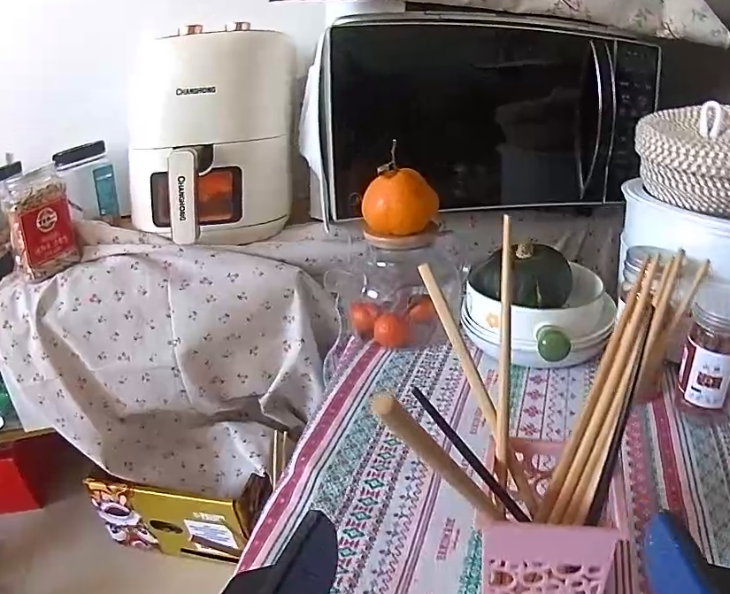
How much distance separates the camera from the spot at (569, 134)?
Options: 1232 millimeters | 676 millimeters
676 millimeters
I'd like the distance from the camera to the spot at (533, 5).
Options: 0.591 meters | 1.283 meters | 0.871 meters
0.591 meters
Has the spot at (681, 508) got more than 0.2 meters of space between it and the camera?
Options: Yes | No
Yes
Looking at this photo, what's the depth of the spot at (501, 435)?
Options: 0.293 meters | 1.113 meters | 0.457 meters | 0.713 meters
0.293 meters
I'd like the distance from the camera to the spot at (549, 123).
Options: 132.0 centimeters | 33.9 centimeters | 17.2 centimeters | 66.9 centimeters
66.9 centimeters
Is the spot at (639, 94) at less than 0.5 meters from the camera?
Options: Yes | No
No
